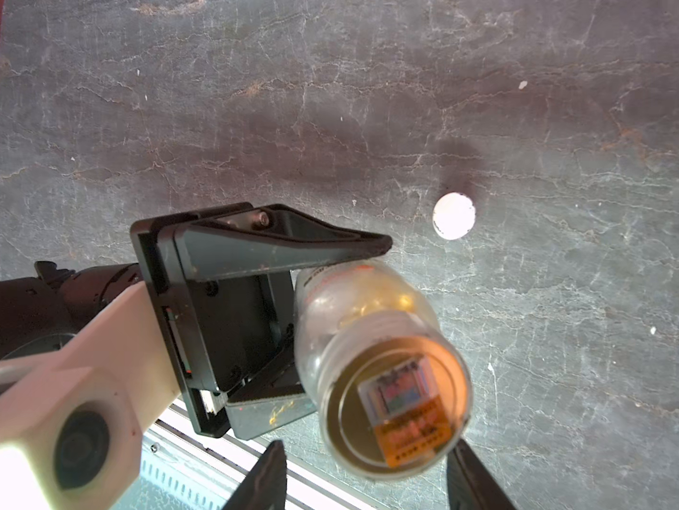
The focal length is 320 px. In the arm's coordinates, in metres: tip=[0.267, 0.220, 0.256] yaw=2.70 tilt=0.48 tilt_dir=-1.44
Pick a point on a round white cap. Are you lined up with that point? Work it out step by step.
Round white cap: at (454, 216)
Spot straight below the gripper: (424, 314)
Gap right in the image ≈ 0.028 m
Gap up in the image ≈ 0.084 m
Image right, in the arm's axes = (cos(yaw), sin(yaw)) = (cos(2.70), sin(2.70)) = (-0.904, 0.427)
Image up, in the arm's axes = (-sin(yaw), cos(yaw)) = (-0.427, -0.904)
Move = gap right × image right + gap up × image up = 0.028 × (-0.904, 0.427) + 0.084 × (-0.427, -0.904) = (-0.061, -0.064) m
Target = tip + move = (0.267, 0.220) + (-0.061, -0.064) = (0.206, 0.156) m
Distance to move = √((-0.061)² + (-0.064)²) = 0.088 m
Lined up (within 0.02 m)? 0.088 ≥ 0.02, so no
